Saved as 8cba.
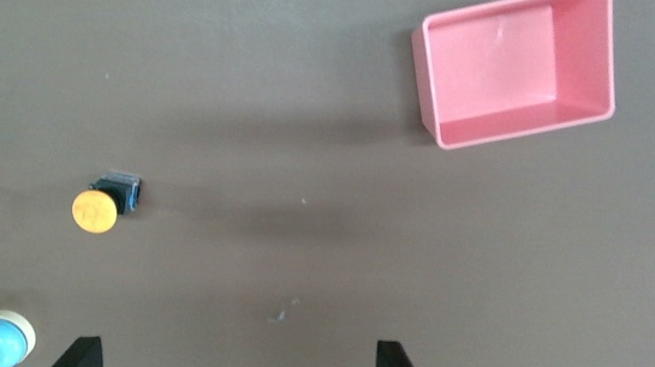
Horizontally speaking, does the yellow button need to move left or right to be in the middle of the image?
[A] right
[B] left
A
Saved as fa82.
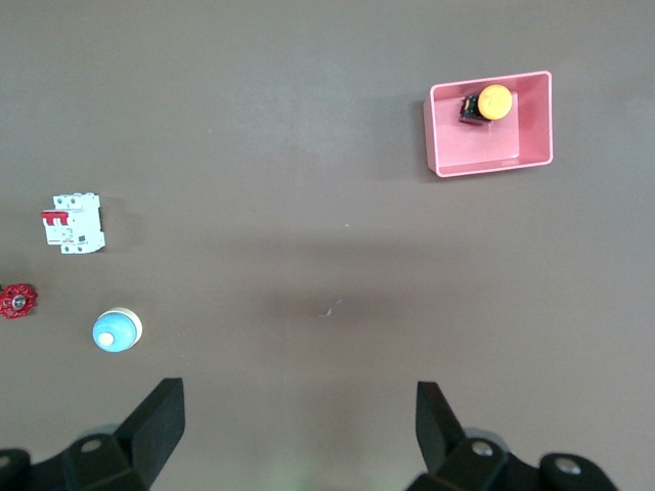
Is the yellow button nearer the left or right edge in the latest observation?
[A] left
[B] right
B
